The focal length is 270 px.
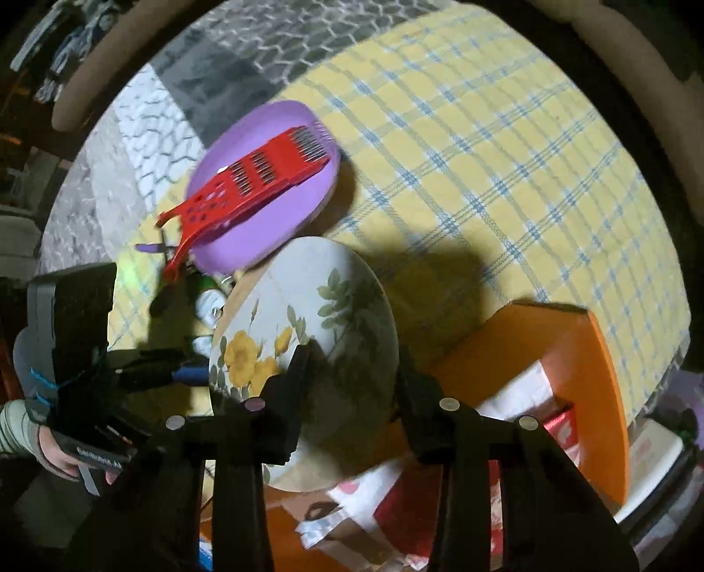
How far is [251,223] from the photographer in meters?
0.187

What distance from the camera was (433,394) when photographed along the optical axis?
0.279ft

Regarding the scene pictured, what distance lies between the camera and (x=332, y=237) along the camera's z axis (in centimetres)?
18.3

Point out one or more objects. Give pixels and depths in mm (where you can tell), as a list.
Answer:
- yellow checked tablecloth (484,145): 165 mm
- open orange box (568,352)

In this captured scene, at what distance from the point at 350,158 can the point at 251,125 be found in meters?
0.090

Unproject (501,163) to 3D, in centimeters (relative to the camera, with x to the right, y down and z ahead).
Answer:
(11.2, -9.1, 16.3)

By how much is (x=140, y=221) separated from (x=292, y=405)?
0.265 metres

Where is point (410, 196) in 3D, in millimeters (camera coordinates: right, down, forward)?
(41, -61, 175)

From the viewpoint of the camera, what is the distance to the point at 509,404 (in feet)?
0.533

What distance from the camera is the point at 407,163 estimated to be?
0.175m

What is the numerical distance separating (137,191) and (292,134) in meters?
0.199

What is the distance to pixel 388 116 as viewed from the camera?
177 millimetres

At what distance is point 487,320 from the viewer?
0.549ft

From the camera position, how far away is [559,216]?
0.156 m

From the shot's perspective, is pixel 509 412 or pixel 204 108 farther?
pixel 204 108

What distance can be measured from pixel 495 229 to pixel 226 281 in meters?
0.202

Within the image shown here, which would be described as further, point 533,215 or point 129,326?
point 129,326
